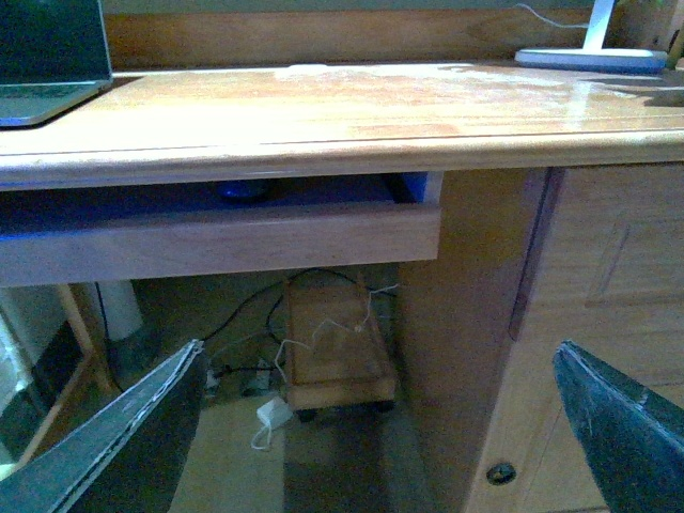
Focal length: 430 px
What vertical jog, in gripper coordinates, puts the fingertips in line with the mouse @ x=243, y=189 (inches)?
It's 2.2 inches down.
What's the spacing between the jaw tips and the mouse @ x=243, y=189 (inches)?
About 11.0 inches from the mouse @ x=243, y=189.
